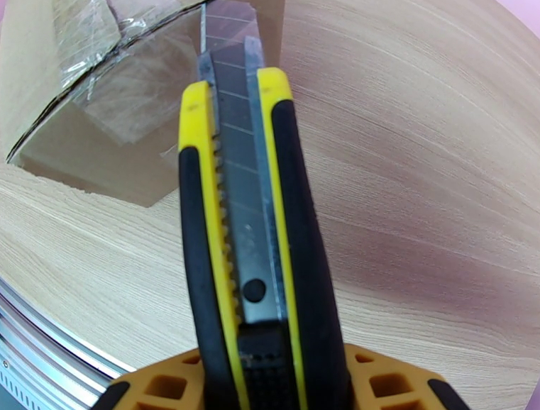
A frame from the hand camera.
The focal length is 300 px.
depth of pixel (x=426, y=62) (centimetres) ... 27.2
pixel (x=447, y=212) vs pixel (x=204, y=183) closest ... pixel (x=204, y=183)
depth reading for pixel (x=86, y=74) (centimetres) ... 7.4
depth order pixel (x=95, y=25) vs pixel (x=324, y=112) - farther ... pixel (x=324, y=112)
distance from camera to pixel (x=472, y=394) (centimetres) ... 22.3
